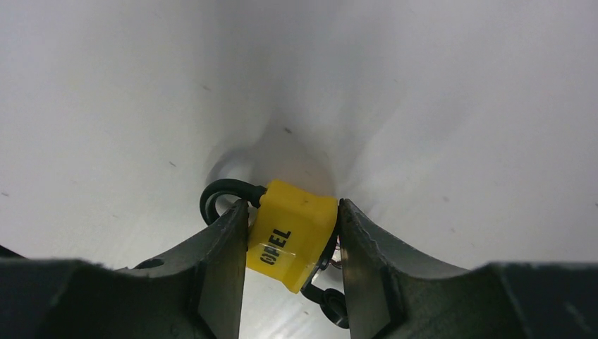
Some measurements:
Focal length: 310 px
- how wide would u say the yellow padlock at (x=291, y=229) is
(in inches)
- Maybe 1.3 inches.
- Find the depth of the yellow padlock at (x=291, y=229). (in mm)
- It's 135 millimeters away.
